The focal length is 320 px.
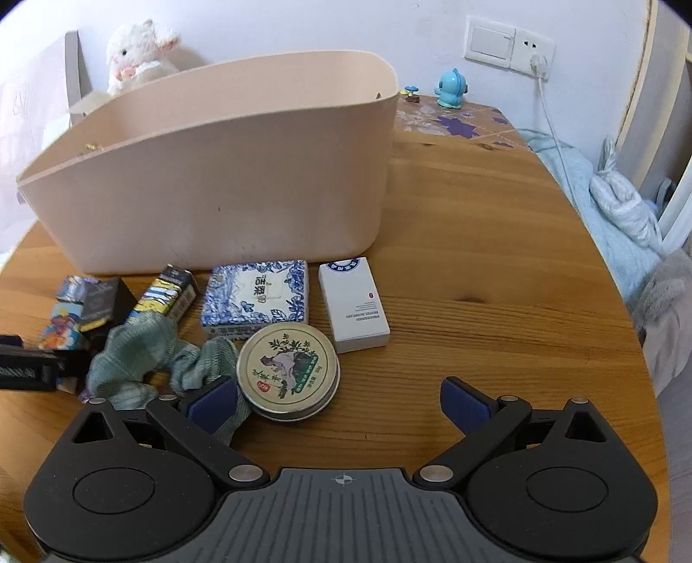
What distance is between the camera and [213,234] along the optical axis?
0.18 metres

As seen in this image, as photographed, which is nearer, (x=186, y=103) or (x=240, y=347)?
(x=240, y=347)

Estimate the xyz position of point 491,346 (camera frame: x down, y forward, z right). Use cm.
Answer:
(2.5, 18.6, 9.3)

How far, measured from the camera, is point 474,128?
1.284 ft

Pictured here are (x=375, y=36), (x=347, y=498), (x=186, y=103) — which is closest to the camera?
(x=347, y=498)

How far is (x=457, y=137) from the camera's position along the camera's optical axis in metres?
0.36

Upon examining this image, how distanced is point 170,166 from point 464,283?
199mm

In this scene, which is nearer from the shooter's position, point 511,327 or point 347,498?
point 347,498

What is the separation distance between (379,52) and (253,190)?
18.59 inches

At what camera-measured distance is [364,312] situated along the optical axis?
7.26 inches

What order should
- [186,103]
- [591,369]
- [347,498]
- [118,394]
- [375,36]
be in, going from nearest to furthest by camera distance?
1. [347,498]
2. [118,394]
3. [591,369]
4. [186,103]
5. [375,36]

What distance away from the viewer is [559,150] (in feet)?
1.46

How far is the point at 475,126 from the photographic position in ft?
1.31

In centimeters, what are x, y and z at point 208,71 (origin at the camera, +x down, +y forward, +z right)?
(-23.9, 24.6, -13.7)

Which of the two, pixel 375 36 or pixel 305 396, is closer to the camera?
pixel 305 396

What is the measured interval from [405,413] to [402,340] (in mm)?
46

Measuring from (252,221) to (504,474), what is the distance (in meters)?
0.17

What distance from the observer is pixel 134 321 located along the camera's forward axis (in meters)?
0.15

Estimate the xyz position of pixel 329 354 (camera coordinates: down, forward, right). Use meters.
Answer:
(0.025, 0.163, -0.006)

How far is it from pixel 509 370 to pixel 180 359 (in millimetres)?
190

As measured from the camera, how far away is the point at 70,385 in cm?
16.4

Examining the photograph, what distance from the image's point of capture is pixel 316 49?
0.43 metres

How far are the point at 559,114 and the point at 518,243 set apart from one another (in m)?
0.48
